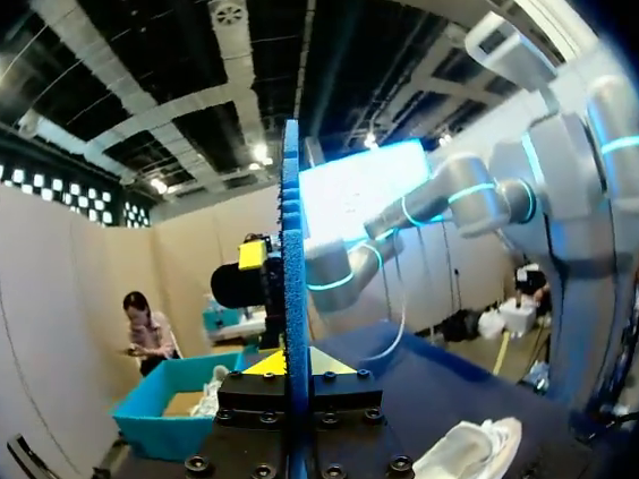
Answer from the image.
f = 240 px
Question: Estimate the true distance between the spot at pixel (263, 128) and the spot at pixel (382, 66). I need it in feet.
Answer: ~8.9 feet

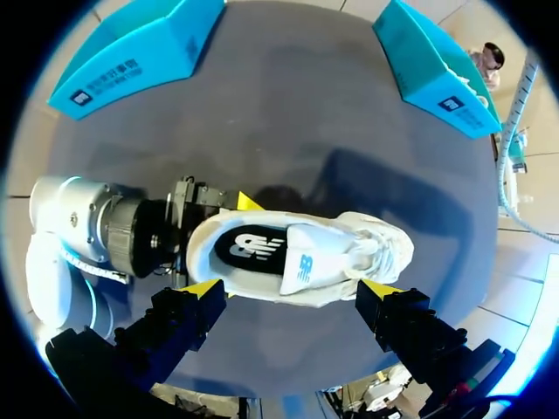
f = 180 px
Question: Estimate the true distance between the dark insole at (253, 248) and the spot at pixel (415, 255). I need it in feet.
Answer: ~1.0 feet

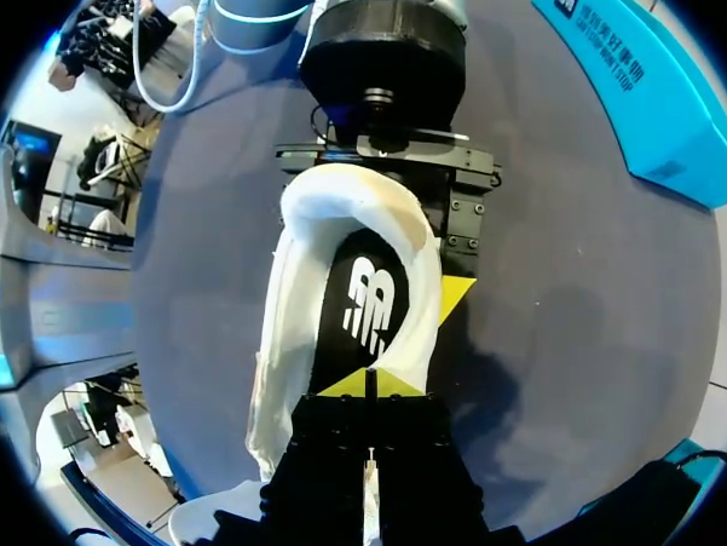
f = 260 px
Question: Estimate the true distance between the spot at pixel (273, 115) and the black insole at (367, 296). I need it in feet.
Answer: ~0.7 feet

